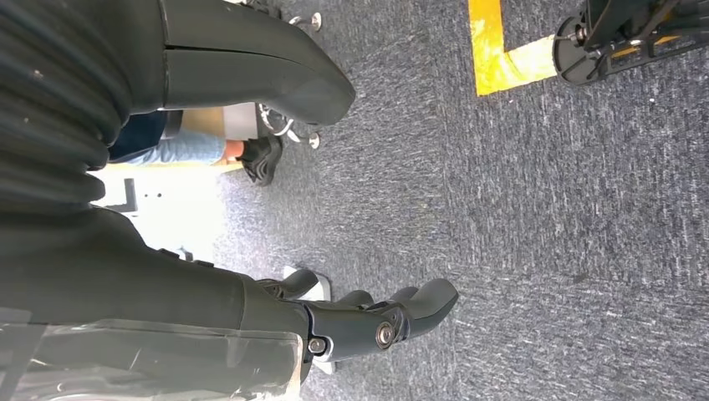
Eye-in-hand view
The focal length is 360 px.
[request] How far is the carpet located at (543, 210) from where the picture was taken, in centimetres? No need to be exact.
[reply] I'd estimate 61 cm.
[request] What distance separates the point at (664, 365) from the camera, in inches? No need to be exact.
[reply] About 20 in from the camera.
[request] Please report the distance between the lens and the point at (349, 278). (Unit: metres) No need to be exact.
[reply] Close to 1.12 m.
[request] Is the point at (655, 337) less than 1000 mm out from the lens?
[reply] Yes
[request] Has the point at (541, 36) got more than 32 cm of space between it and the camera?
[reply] Yes
